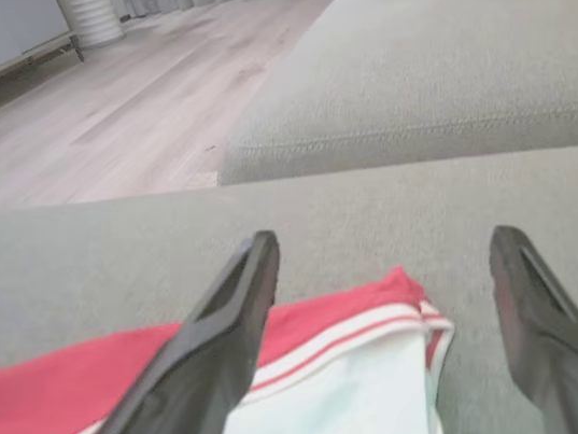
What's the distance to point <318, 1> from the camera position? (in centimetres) 300.1 centimetres
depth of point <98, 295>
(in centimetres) 31.8 centimetres
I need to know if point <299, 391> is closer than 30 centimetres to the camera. yes
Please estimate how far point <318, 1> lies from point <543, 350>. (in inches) 125.3 inches
